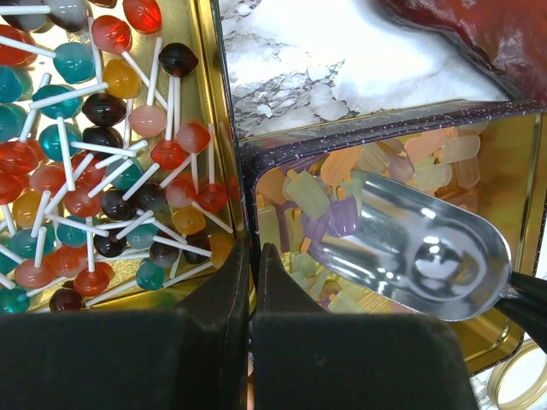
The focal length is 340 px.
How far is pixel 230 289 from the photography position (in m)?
0.091

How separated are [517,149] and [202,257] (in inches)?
7.53

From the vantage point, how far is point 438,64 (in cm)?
19.9

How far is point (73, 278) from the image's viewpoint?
15.1 centimetres

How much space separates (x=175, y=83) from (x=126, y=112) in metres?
0.024

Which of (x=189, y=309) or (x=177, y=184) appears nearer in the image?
(x=189, y=309)

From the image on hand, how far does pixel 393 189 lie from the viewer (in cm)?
17.8

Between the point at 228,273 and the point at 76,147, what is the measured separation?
0.083 meters

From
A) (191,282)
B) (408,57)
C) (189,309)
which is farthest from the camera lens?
(408,57)

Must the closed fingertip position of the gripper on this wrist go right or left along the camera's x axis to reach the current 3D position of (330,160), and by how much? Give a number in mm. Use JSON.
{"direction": "right", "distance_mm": 33}

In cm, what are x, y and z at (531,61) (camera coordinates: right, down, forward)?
(14.5, -8.4, 18.9)

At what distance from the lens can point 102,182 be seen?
140 mm

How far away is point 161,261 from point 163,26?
10.2 cm

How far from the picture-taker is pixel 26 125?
127 mm

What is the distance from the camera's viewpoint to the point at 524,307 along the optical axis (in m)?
0.154

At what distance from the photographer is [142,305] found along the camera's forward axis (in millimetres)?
161

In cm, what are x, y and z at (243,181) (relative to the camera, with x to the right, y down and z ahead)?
(-1.2, -1.0, 12.1)

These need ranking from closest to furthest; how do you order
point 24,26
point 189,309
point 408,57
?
point 189,309, point 24,26, point 408,57

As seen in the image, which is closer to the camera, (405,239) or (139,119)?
(139,119)

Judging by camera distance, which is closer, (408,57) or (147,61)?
(147,61)

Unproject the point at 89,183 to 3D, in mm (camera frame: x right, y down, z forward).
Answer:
(-78, -11, 138)

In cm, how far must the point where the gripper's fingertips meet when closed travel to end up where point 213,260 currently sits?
3.1

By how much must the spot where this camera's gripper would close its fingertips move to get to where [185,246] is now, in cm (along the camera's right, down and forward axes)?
(-3.6, -0.1, 0.8)

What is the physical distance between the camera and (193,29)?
0.137 meters

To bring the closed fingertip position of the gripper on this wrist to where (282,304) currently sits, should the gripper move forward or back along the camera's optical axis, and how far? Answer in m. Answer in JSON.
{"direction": "back", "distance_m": 0.069}

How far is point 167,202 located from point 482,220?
0.506 ft

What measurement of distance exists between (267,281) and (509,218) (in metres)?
0.190
